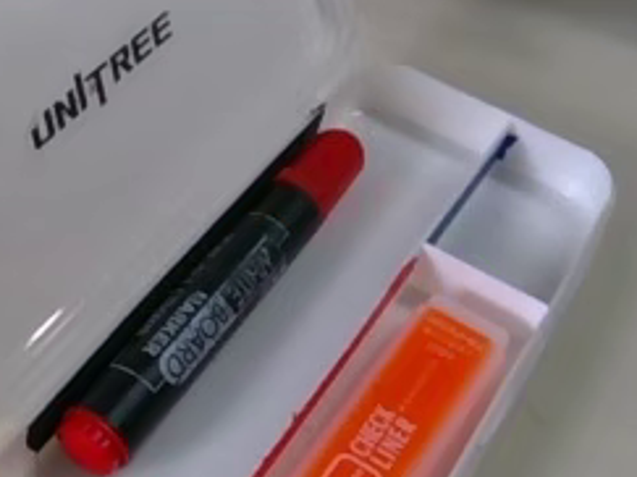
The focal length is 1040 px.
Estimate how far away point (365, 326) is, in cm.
25.6
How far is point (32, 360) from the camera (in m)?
0.232
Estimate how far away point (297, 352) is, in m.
0.260
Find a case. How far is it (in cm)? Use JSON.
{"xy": [6, 137], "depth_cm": 21.9}
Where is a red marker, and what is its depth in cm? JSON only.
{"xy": [140, 386], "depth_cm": 23.2}
